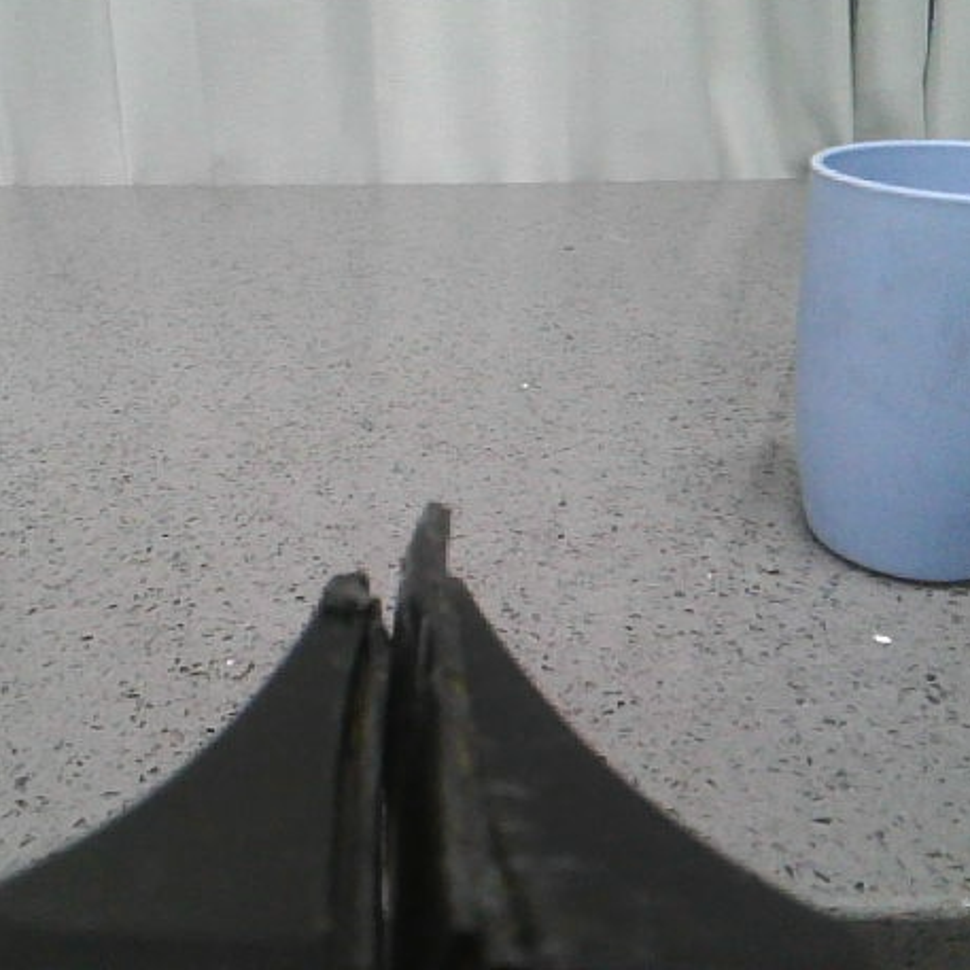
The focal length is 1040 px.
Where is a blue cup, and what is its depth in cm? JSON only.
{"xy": [941, 317], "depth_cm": 24.3}
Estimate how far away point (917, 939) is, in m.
0.18
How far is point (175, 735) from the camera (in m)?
0.23
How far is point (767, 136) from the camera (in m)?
0.76
